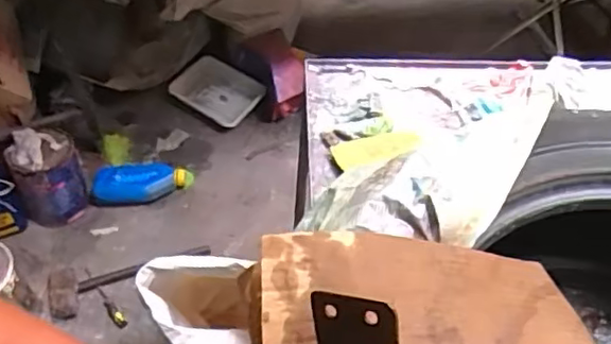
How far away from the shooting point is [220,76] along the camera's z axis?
2007mm

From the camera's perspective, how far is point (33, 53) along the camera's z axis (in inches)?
65.66

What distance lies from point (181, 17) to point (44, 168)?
58.8cm

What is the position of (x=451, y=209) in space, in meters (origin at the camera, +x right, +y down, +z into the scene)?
(0.139, 0.036, 0.599)

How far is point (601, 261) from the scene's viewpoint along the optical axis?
0.76 m

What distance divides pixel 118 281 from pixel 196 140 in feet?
1.70

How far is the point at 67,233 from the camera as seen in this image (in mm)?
1690

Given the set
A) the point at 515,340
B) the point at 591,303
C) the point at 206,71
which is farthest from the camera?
the point at 206,71

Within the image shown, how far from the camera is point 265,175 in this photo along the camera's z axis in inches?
72.09

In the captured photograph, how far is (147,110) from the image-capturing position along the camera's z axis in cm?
191.0

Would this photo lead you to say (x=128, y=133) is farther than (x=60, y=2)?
Yes

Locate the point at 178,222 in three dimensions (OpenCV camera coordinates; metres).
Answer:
(-0.348, 0.138, 1.721)

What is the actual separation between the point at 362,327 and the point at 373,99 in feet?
1.87

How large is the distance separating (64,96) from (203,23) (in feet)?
1.51

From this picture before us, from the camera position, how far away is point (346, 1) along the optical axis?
228.8 cm

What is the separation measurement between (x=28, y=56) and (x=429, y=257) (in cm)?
144.9

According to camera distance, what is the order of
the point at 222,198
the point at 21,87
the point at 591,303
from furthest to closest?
the point at 222,198 > the point at 21,87 > the point at 591,303

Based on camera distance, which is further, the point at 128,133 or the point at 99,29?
the point at 128,133

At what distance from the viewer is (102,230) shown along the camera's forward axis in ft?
5.54

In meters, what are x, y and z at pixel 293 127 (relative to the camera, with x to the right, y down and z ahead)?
(-0.037, -0.134, 1.912)

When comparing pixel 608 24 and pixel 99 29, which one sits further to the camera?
pixel 608 24

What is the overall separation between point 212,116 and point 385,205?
1.48 meters

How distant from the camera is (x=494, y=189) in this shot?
0.62 m
